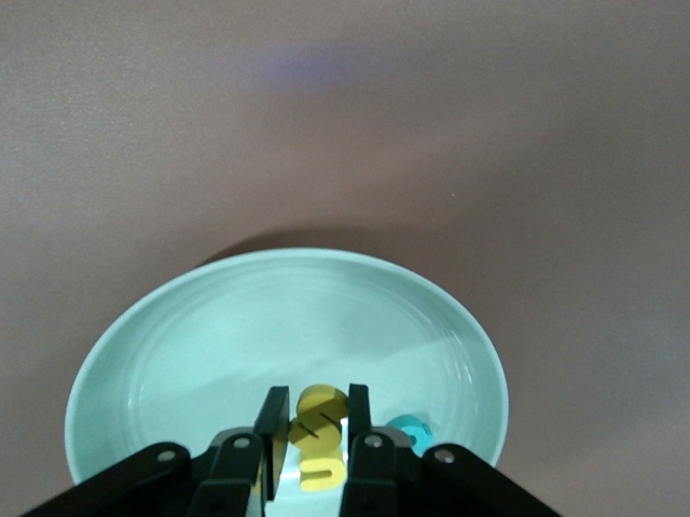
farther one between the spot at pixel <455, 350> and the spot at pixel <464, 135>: the spot at pixel <455, 350>
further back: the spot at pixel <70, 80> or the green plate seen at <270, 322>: the green plate seen at <270, 322>
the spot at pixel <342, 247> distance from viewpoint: 7.3 inches
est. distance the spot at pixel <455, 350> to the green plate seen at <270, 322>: 3.5 inches
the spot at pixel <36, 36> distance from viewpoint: 5.6 inches
